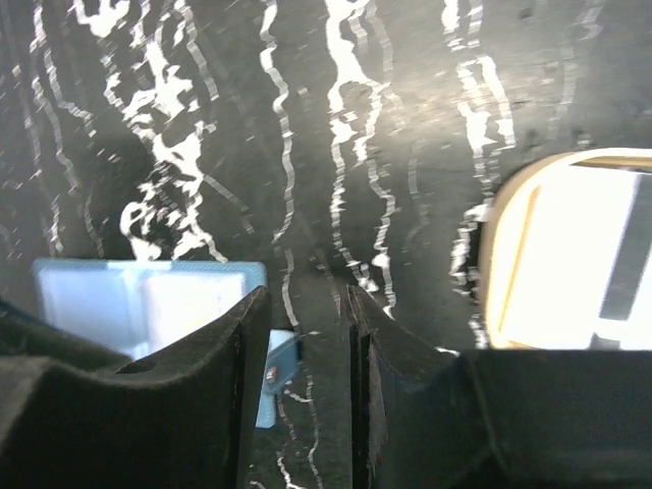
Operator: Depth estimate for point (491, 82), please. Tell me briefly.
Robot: In camera coordinates, point (491, 82) has a depth of 18.4cm.
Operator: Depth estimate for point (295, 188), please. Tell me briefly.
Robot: In camera coordinates, point (295, 188) has a depth of 21.3cm.
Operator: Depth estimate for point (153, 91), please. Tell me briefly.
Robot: In camera coordinates, point (153, 91) has a depth of 21.8cm.
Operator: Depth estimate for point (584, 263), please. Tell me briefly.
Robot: In camera coordinates, point (584, 263) has a depth of 17.3cm.
